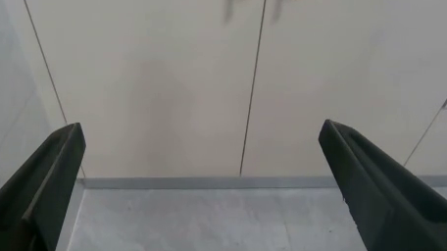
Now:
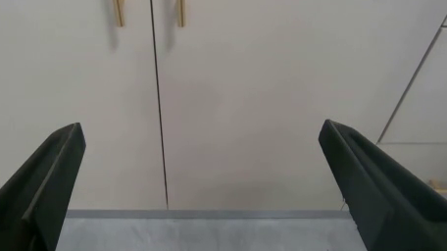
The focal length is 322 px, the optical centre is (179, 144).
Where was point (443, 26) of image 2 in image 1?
out of view
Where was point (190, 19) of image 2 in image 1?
out of view
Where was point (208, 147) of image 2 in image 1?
[288, 111]
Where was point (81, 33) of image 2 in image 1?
[204, 5]
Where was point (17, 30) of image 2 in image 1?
[148, 3]
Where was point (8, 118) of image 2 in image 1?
[118, 85]
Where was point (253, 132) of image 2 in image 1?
[330, 97]
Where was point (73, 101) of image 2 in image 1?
[180, 68]
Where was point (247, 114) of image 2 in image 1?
[328, 79]
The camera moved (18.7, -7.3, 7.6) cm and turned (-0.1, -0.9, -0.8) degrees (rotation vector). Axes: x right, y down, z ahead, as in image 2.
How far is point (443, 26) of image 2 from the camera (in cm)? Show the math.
Same point in image 1: out of view, so can't triangulate
Depth ~ 43.4 cm
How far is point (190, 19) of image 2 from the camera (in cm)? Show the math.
Same point in image 1: out of view, so can't triangulate
Depth ~ 42.8 cm
